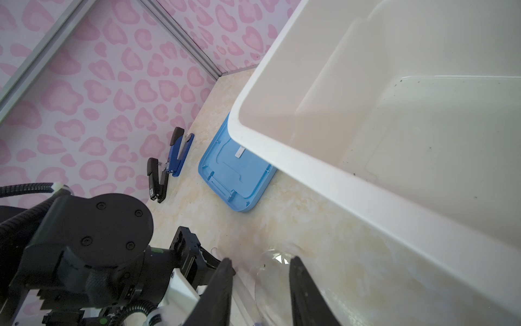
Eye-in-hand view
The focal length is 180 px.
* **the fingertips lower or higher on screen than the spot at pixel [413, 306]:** higher
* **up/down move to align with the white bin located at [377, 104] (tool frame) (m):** up by 0.041
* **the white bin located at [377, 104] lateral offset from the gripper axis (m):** right by 0.171
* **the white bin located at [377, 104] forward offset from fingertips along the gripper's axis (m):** 0.204
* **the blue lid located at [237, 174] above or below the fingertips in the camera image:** above
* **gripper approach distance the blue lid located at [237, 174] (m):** 0.276
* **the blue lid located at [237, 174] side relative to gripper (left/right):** left
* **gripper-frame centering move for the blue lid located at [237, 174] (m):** left by 0.041, down by 0.108
